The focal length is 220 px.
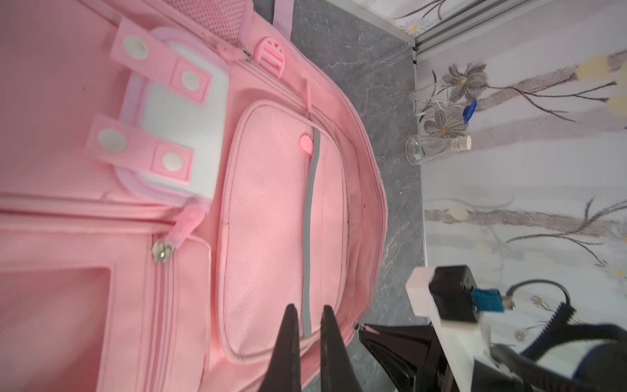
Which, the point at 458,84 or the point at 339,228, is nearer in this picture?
the point at 339,228

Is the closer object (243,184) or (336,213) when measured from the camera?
(243,184)

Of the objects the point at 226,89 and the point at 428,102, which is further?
the point at 428,102

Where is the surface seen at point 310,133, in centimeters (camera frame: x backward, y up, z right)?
(-24.1, 6.3, -0.9)

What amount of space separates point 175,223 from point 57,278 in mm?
55

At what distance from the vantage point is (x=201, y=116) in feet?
0.540

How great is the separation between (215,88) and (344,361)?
187mm

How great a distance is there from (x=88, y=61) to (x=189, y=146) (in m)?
0.065

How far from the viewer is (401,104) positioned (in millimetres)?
482

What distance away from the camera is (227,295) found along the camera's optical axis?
174 mm

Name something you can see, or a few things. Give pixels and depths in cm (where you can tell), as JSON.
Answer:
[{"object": "glass flask", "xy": [427, 149]}, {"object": "silver strip", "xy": [307, 221], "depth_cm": 23.9}]

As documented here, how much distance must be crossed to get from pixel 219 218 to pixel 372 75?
37.0 cm

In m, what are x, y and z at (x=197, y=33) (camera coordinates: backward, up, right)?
(-0.168, 0.116, -0.093)

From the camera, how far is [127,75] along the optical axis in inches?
5.45

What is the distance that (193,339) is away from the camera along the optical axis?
0.482 ft

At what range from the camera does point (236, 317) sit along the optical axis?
179mm

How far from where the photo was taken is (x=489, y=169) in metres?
0.504

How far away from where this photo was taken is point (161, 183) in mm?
141
